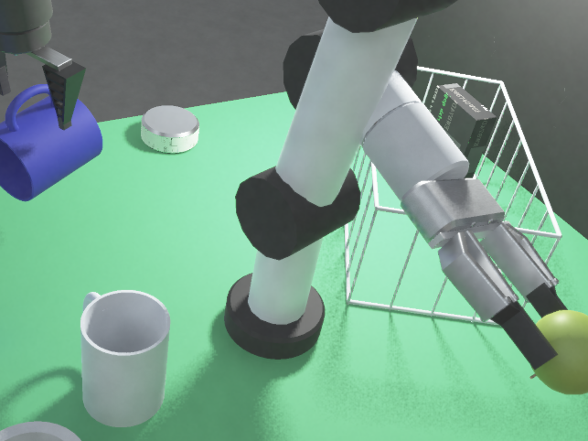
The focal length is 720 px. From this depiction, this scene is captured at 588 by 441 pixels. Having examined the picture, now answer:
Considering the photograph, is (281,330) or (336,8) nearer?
(336,8)

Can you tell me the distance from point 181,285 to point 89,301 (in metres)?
0.17

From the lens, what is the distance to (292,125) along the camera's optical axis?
2.169 ft

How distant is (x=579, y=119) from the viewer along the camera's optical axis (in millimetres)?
1043

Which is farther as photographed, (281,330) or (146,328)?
(281,330)

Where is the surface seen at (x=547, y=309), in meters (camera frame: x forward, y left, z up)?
(0.610, -0.215, -0.076)

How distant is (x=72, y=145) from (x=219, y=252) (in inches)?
9.07

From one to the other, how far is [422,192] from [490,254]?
106 millimetres

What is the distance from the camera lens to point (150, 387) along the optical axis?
0.69 meters

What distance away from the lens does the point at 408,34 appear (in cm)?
57.3

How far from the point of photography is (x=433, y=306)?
88.9 cm

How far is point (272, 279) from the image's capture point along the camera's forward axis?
0.76 metres

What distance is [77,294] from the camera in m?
0.83

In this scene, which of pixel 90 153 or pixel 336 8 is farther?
pixel 90 153

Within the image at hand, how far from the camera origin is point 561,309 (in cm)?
60.2

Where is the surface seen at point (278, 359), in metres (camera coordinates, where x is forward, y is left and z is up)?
(0.801, 0.017, -0.153)

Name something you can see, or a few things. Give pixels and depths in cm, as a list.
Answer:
- can [169, 129]: 105.7 cm
- mug [123, 376]: 66.1 cm

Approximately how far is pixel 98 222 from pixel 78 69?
0.27 meters
